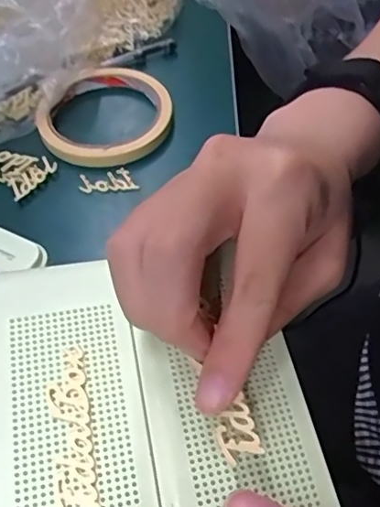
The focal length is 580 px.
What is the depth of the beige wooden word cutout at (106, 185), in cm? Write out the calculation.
Endpoints: (78, 189), (137, 184)
True span ≈ 4.0 cm
Span in pixels = √((137 − 78)² + (189 − 184)²) = 59 px
Depth = focal length × true span / span in pixels = 580 × 4.0 / 59 = 39.3 cm
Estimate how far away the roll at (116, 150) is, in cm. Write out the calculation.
Endpoints: (35, 117), (172, 117)
True span ≈ 9.7 cm
Span in pixels = 172 − 35 = 137 px
Depth = focal length × true span / span in pixels = 580 × 9.7 / 137 = 41.1 cm
